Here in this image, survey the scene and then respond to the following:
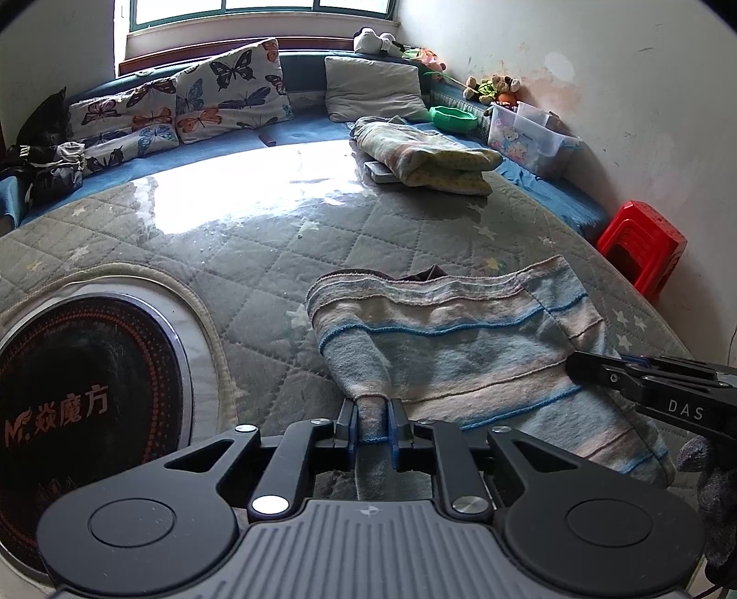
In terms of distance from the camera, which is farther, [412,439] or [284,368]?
[284,368]

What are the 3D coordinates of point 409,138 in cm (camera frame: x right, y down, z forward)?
(5.1, -24.3, 41.1)

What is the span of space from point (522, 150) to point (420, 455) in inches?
70.33

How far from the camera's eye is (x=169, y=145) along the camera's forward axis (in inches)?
48.54

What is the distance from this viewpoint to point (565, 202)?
1.280 meters

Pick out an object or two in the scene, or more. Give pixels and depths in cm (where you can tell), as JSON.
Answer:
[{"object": "striped garment", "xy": [452, 341], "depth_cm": 20.3}, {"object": "round dark cooktop", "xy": [78, 396]}, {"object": "quilted table cover", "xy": [258, 258], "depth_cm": 27.8}, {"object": "red stool", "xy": [645, 244], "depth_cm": 97.6}, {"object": "folded blanket", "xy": [429, 155], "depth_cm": 36.6}, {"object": "butterfly cushions", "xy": [231, 99], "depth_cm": 137.0}]

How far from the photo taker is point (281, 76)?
1468 millimetres

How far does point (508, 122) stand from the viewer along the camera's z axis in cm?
142.9

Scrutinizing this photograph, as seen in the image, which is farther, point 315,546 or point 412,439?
point 412,439

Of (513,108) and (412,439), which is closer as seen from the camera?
(412,439)

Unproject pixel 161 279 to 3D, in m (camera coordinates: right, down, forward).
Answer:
(-0.181, -0.032, 0.247)

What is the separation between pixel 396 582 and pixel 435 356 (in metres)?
0.160

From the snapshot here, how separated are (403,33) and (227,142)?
6.785 feet

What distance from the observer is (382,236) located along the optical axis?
322mm

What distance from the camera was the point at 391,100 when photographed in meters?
1.714

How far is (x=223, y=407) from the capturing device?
18.9cm

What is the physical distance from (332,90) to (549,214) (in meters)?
1.768

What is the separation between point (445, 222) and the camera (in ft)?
1.180
